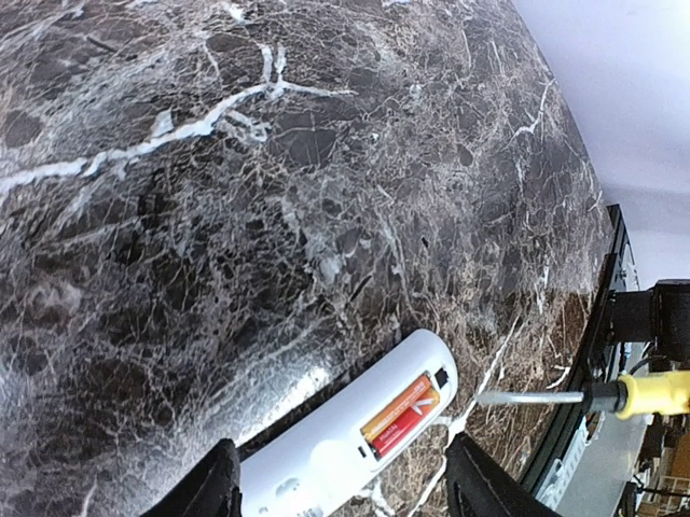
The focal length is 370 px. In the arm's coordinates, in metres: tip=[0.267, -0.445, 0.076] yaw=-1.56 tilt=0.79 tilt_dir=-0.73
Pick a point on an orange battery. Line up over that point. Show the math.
Orange battery: pixel (417, 388)
Spot straight below the gripper: (260, 407)
Offset right in the picture: about 0.069 m
Offset up in the picture: about 0.003 m
Picture right, in the arm's axes = (cos(yaw), sin(yaw)) = (cos(-1.56), sin(-1.56)) = (0.011, -1.000)
Picture up, in the arm's axes = (-sin(yaw), cos(yaw)) = (1.000, 0.011)
Move = offset right * picture right + offset up * picture up = 0.069 * (0.011, -1.000) + 0.003 * (1.000, 0.011) = (0.004, -0.069) m
Goal = tip + move = (0.267, -0.445) + (0.004, -0.069) = (0.271, -0.514) m
Length of the move = sqrt(0.004^2 + (-0.069)^2) = 0.069 m
Lined up to begin with (within 0.02 m)? 0.069 >= 0.02, so no
